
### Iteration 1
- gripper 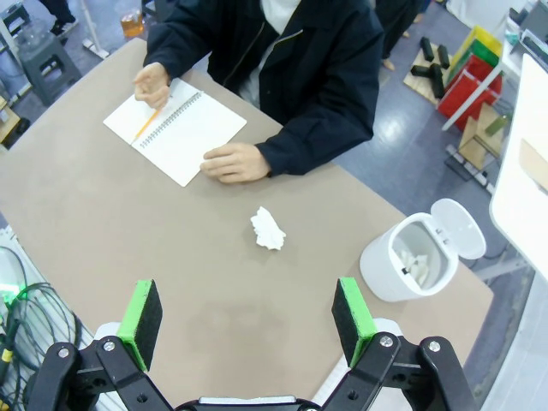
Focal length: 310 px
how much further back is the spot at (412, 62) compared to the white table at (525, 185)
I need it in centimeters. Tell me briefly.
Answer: It's 136 centimeters deeper.
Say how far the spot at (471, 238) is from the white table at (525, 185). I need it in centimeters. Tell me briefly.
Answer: 60 centimeters

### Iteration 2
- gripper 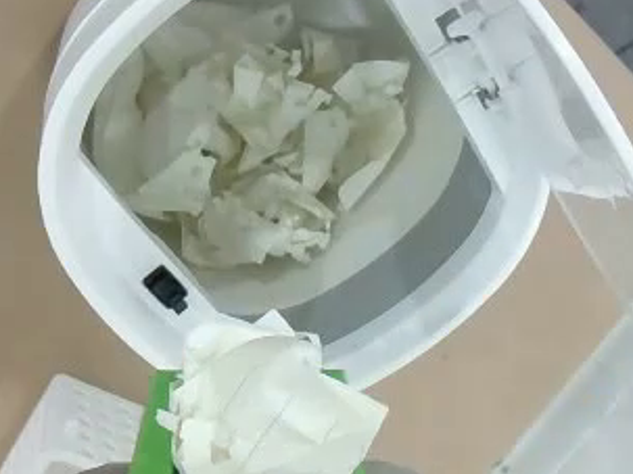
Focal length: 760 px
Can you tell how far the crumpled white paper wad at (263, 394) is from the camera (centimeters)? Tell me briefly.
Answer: 12 centimeters from the camera.
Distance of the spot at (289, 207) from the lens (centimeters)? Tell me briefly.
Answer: Maybe 29 centimeters.
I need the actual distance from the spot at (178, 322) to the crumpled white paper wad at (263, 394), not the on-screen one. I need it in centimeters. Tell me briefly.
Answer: 9 centimeters or so.
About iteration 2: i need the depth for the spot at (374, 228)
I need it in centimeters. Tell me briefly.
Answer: It's 28 centimeters away.
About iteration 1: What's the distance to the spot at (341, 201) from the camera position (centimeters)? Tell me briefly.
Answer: 64 centimeters or so.

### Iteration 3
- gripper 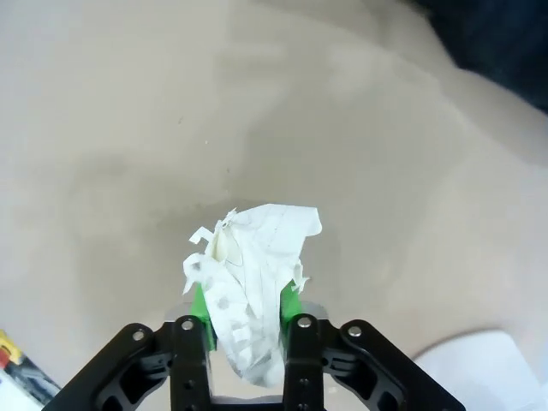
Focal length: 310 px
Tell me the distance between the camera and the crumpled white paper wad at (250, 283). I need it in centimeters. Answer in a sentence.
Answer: The crumpled white paper wad at (250, 283) sits about 12 centimeters away.

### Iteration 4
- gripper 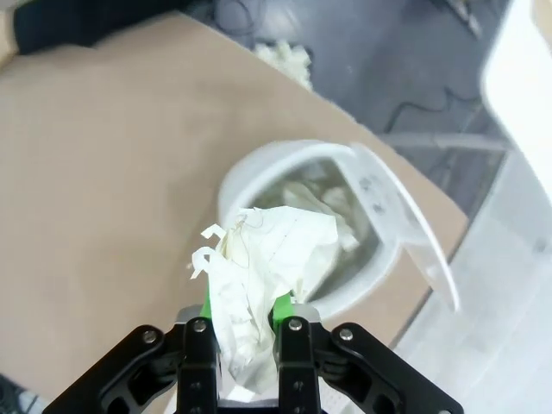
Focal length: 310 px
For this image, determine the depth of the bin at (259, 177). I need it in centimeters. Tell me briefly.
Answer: Roughly 20 centimeters from the viewpoint.
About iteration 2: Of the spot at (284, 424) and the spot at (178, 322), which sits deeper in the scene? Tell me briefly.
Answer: The spot at (178, 322), I'd say.

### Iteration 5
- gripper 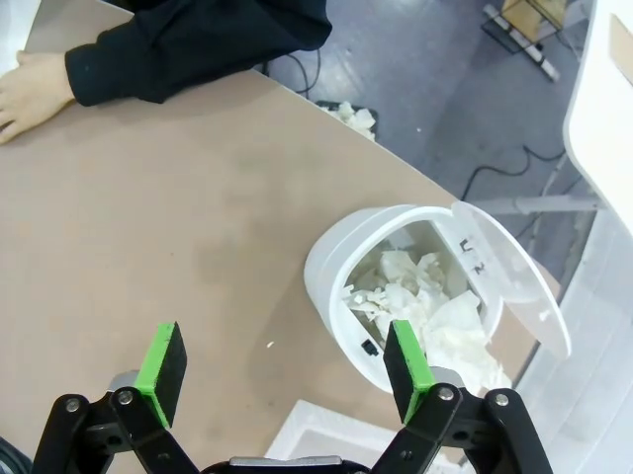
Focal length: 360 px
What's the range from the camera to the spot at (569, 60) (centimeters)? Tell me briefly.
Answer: Depth: 141 centimeters.
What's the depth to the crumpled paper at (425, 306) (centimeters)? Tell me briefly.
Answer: Looks like 27 centimeters.
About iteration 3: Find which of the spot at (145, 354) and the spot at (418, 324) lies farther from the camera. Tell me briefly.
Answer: It's the spot at (418, 324).
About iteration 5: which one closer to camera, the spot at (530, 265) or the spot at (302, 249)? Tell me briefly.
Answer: The spot at (530, 265) is closer to the camera.
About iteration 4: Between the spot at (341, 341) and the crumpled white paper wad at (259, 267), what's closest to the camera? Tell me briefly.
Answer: The spot at (341, 341), I think.
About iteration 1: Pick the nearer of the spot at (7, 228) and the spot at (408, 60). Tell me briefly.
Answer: The closer one is the spot at (7, 228).
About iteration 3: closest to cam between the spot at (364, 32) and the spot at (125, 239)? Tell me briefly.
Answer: Going with the spot at (364, 32).
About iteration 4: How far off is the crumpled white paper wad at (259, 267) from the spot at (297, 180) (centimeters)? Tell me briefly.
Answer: About 17 centimeters apart.
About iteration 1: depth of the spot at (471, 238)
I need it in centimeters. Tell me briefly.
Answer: Looks like 41 centimeters.
